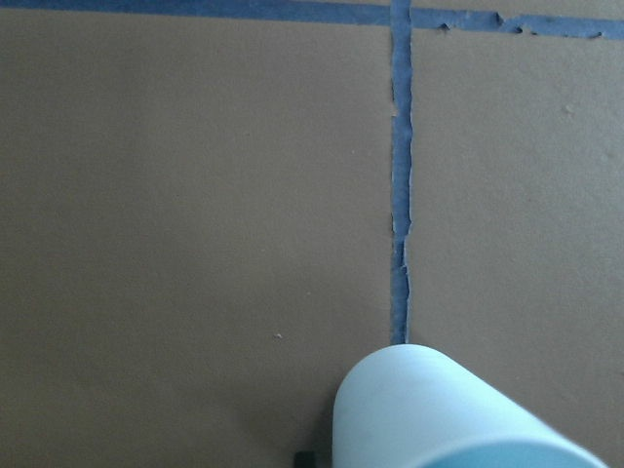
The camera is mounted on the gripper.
What depth would a depth sensor at the camera report for the spot at pixel (563, 251) (cm)? Reply in plain English.
The depth is 21.0 centimetres.
In this picture, how far from the camera is the spot at pixel (243, 96) (cm)? Reply in plain English.
Somewhere near 20.2 centimetres.
Is the spot at pixel (349, 92) more distant from the camera than 11 centimetres? Write 1 for yes and 0 for no.
1
how far away is the spot at pixel (115, 349) from the camera in this shot
[cm] Reply in plain English.
Roughly 19.0 centimetres from the viewpoint.
I'm checking: the spot at pixel (504, 23) further than 10 centimetres from the camera? Write 1 for yes and 0 for no.
1
How far is it from the spot at pixel (349, 92) over to the spot at pixel (563, 251) (cm)? Reply in plain English.
About 12.3 centimetres, straight-line.
